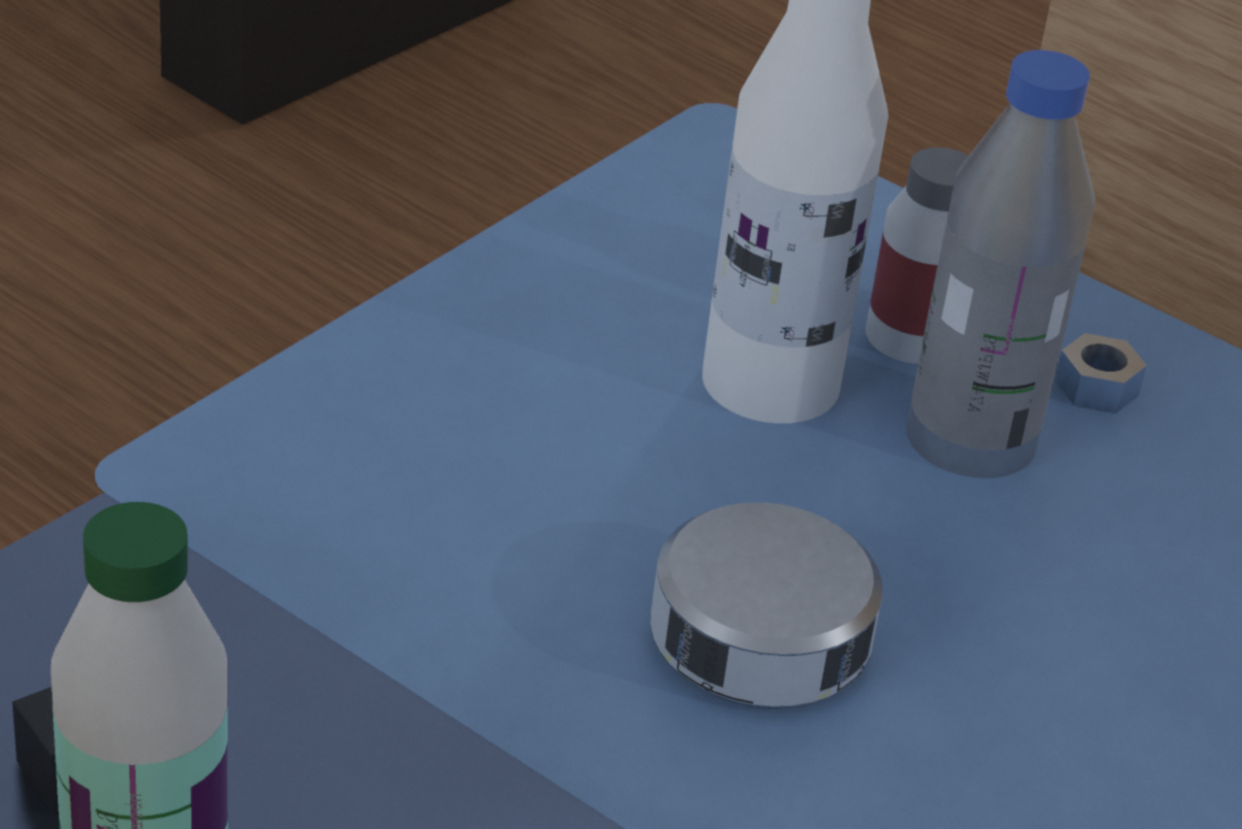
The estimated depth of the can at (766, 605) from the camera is 96.6 centimeters.
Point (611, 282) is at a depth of 118.3 centimeters.
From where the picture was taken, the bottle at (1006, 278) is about 103.3 centimeters away.
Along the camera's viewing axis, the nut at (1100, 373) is 113.2 centimeters out.
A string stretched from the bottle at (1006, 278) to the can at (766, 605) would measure 17.2 centimeters.
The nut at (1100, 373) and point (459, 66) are 157.9 centimeters apart.
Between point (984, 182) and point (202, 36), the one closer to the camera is point (984, 182).
